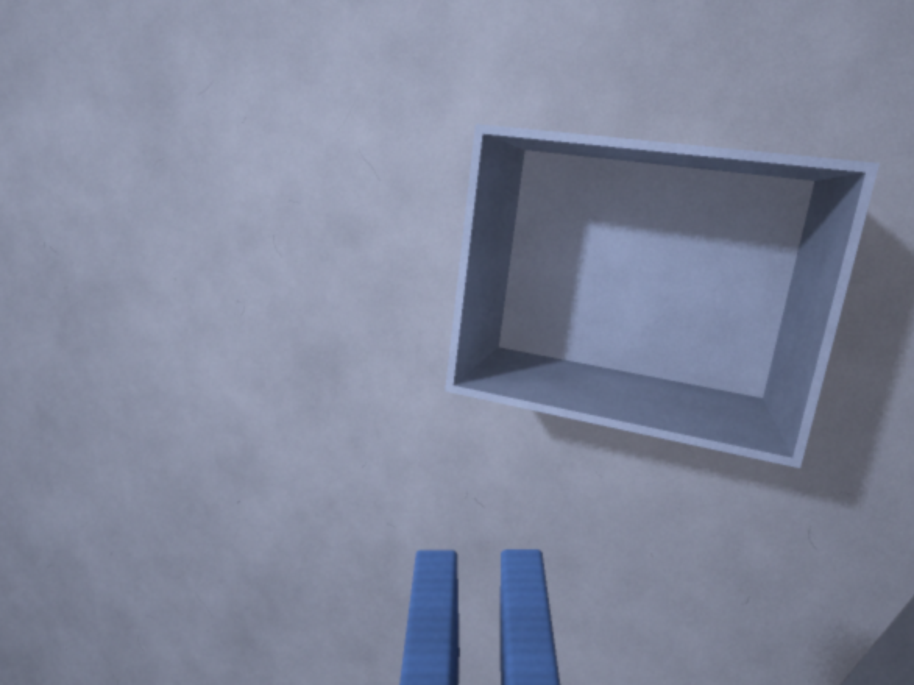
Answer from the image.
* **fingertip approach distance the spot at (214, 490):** 9.5 in.
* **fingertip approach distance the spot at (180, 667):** 8.9 in.
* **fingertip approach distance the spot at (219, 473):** 9.6 in.
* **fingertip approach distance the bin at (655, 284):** 7.7 in.
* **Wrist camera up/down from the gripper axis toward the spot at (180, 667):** Down.
